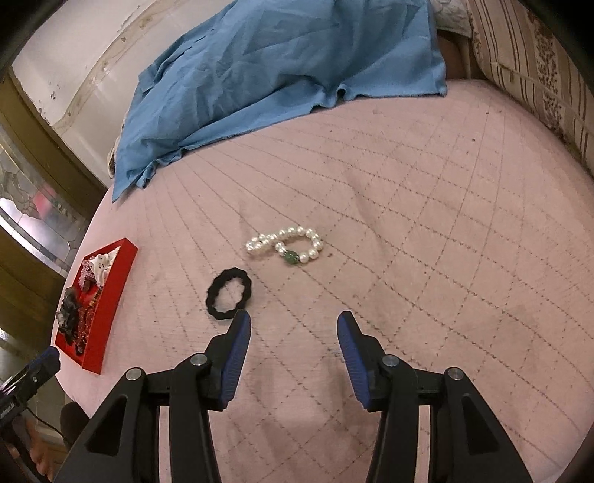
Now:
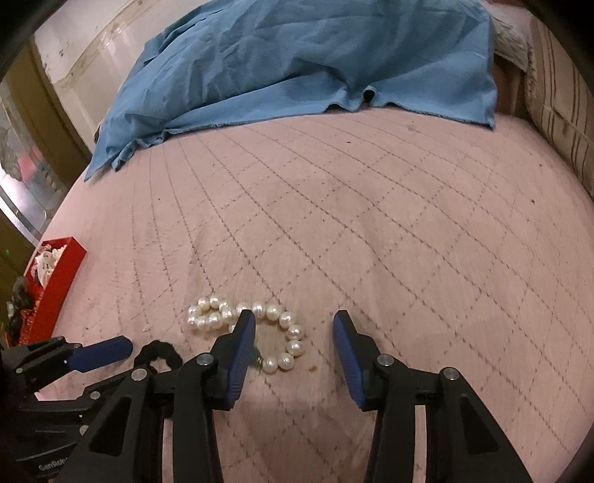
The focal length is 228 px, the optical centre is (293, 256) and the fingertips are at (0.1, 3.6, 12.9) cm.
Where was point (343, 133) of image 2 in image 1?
[327, 126]
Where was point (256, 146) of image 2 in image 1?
[266, 146]
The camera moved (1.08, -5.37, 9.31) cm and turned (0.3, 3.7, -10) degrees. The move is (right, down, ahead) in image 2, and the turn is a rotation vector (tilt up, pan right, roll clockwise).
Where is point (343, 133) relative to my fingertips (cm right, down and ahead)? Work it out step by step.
Match in image 1: (327, 126)
Lens distortion: too large to triangulate
Estimated depth ~ 23.4 cm
Right of the camera ~ 5.8 cm
Down from the camera ~ -14.2 cm
Offset = (right, down, depth) - fingertips = (5.8, -14.2, 23.4) - (0.1, 3.6, 12.9) = (5.7, -17.8, 10.5) cm
Between the fingers? no
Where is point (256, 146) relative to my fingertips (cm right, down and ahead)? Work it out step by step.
Match in image 1: (266, 146)
Lens distortion: too large to triangulate
Estimated depth ~ 25.7 cm
Right of the camera ~ -4.6 cm
Down from the camera ~ -13.6 cm
Offset = (right, down, depth) - fingertips = (-4.6, -13.6, 25.7) - (0.1, 3.6, 12.9) = (-4.7, -17.2, 12.8) cm
Between the fingers? no
